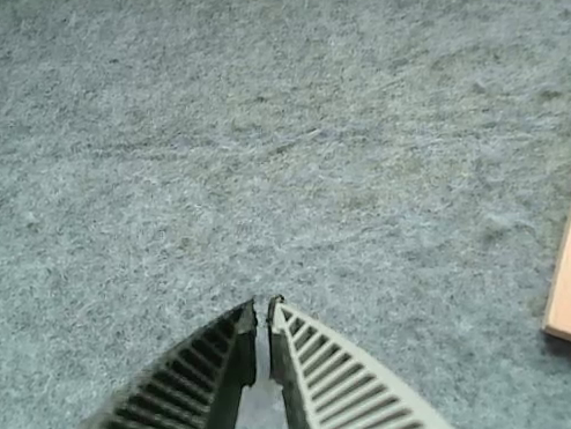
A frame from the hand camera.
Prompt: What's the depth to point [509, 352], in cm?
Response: It's about 15.5 cm away.

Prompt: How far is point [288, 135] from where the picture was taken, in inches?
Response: About 8.1 in.

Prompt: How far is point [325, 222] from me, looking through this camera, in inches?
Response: I'd say 7.4 in.

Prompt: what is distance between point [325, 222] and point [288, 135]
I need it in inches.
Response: About 1.6 in, straight-line.

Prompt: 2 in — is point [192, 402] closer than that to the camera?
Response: No.

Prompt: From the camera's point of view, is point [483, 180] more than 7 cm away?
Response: Yes.

